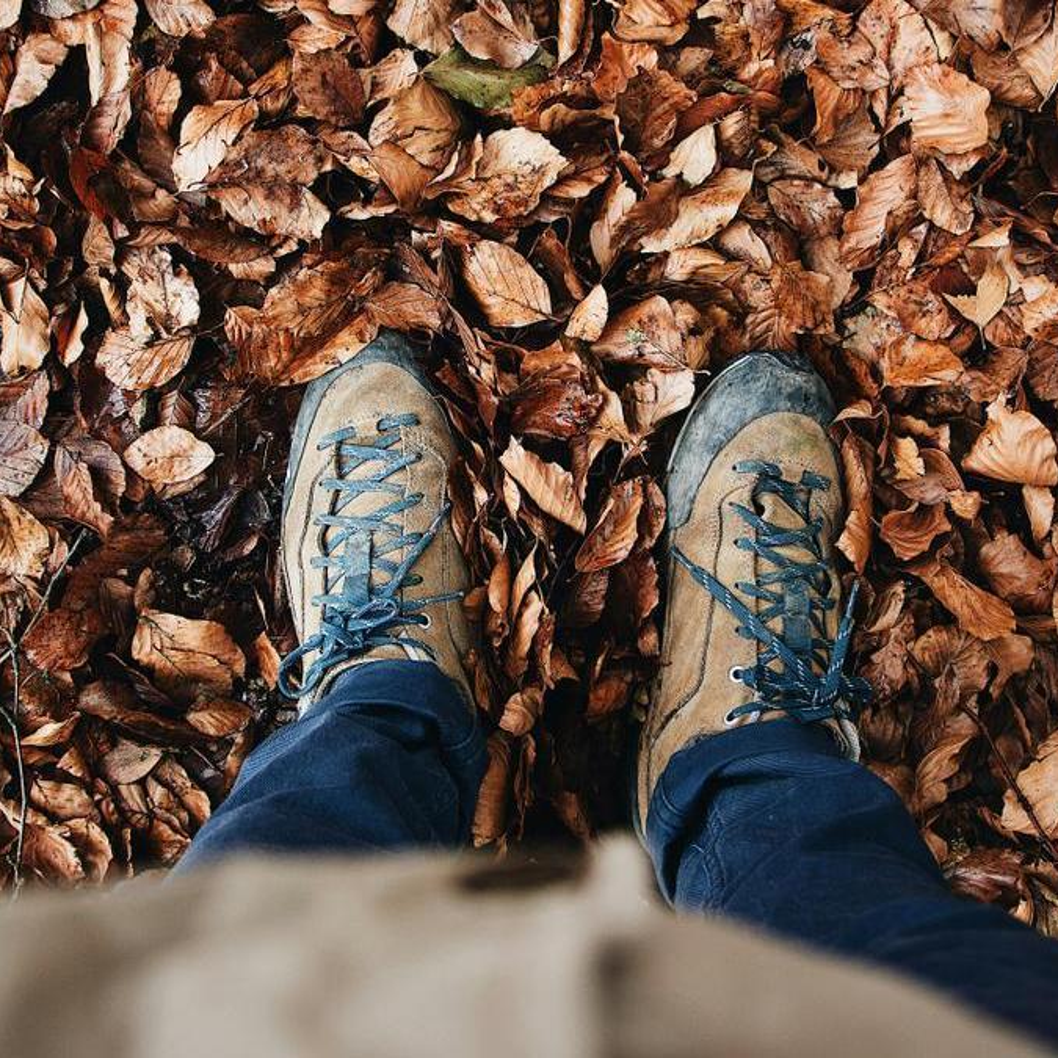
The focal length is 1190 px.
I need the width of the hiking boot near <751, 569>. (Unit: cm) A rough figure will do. 11 centimeters
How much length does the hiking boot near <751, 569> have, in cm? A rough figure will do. 29 centimeters
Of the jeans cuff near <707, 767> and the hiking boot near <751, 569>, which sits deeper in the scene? the hiking boot
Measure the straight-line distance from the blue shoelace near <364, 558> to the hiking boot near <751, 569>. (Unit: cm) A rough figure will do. 23 centimeters
